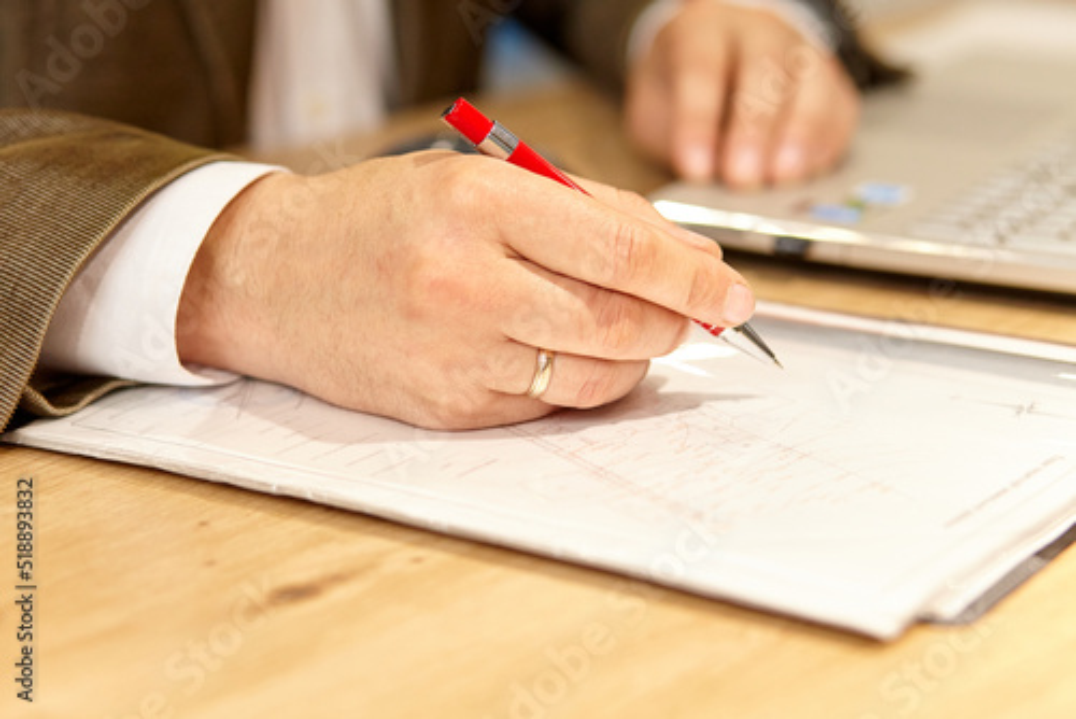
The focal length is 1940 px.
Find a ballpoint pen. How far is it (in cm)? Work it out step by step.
Location: (536, 162)
Edge pixels: (450, 106), (777, 360)
Size in pixels = √((777 − 450)² + (360 − 106)²) = 414 px
Physical size ≈ 11.8 cm
Distance from the camera = focal length × physical size ÷ size in pixels = 1940 × 11.8 ÷ 414 = 55.3 cm
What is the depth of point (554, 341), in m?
0.535
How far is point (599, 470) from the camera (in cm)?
51.3
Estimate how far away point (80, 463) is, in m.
0.545
